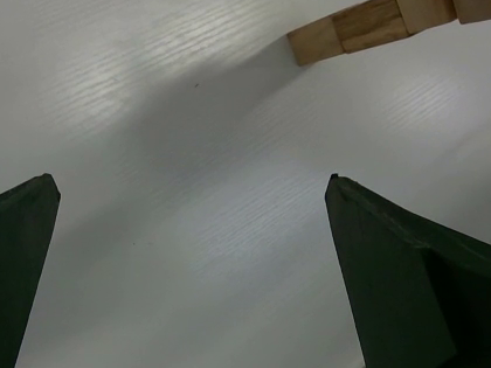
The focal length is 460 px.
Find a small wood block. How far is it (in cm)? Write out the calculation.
Position in the image: (373, 23)
Edges: (361, 4), (377, 44)
Span in pixels = √((377 − 361)² + (44 − 4)²) = 43 px
Actual span ≈ 2.8 cm
Depth = focal length × actual span ÷ span in pixels = 460 × 2.8 ÷ 43 = 30.0 cm
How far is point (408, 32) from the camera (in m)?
0.268
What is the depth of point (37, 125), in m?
0.302
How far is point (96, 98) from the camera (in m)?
0.316
